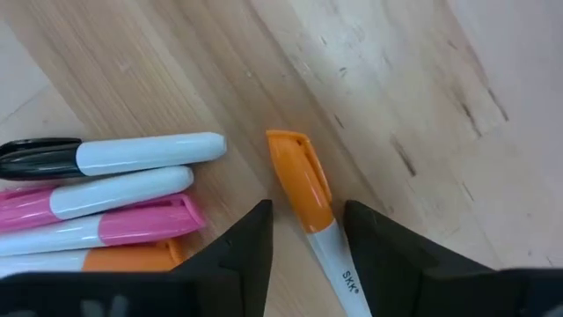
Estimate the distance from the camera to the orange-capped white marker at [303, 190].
94 mm

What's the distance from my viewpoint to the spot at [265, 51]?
93 mm

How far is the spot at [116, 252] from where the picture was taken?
101 mm

